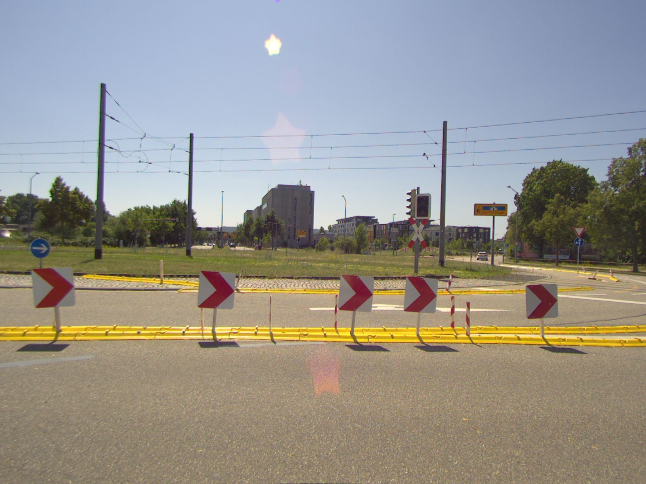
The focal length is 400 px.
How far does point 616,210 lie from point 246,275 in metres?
46.6

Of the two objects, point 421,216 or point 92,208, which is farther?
point 92,208

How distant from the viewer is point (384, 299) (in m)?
5.93

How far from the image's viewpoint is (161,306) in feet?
23.1

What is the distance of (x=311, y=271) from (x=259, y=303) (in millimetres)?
7325

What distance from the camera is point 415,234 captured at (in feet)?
53.7

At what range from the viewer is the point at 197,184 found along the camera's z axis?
29.1 meters

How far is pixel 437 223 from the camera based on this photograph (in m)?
16.3

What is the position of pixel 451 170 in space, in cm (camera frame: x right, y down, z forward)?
(789, -423, 2441)

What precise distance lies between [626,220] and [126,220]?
80140 millimetres

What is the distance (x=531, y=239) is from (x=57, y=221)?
76066 mm

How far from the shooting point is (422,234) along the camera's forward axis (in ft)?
53.7

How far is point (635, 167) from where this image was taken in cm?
4232

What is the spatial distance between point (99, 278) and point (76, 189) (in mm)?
64794

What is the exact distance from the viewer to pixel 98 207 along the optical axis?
6271 cm

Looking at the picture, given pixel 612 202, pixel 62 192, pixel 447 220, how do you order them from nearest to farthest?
pixel 447 220 → pixel 612 202 → pixel 62 192

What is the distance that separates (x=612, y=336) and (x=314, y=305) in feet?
16.4

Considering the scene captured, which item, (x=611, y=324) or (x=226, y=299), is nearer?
(x=226, y=299)

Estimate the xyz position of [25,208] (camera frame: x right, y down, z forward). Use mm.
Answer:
(-42400, -4542, 56209)

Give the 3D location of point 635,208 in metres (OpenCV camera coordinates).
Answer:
(31.18, -3.17, 40.02)

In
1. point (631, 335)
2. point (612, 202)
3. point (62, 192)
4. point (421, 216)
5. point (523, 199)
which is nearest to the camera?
point (631, 335)

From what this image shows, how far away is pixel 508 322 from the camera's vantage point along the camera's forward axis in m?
6.67
